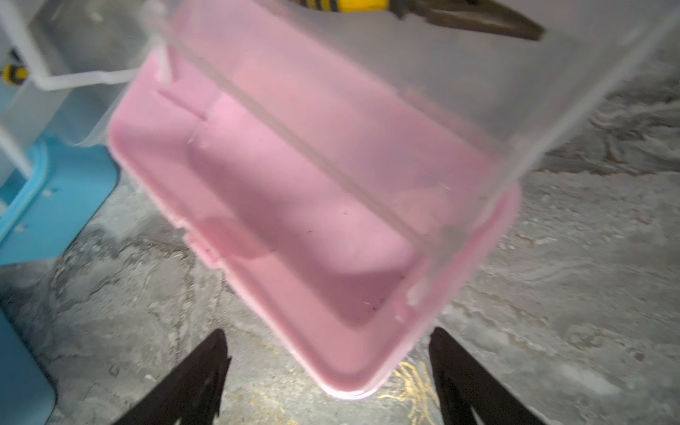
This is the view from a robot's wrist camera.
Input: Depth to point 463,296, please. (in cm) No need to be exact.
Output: 19 centimeters
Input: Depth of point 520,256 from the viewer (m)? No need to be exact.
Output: 0.18 meters
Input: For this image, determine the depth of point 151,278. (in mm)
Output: 262 millimeters
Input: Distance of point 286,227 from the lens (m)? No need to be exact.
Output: 0.22 meters
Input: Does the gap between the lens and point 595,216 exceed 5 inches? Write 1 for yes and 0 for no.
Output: 1
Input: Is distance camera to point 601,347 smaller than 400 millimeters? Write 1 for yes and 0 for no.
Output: 1
